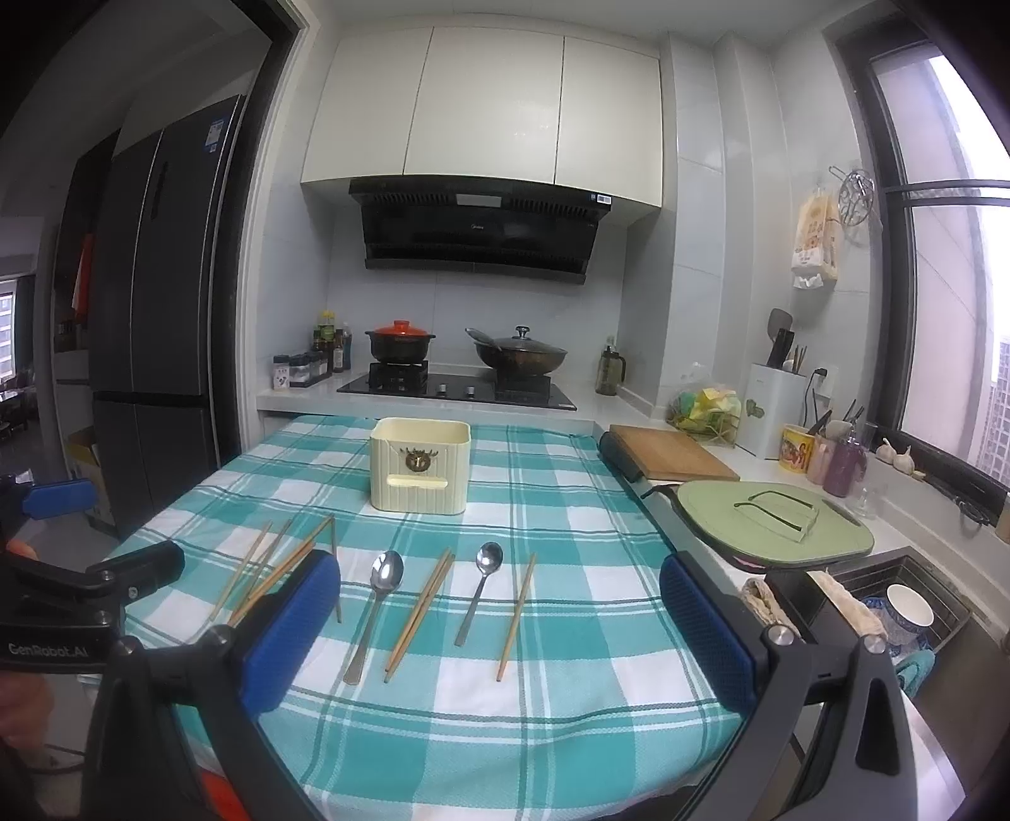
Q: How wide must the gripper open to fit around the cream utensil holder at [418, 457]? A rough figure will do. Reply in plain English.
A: About 15cm.
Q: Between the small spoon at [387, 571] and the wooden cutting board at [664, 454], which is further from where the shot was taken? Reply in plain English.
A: The wooden cutting board is further away.
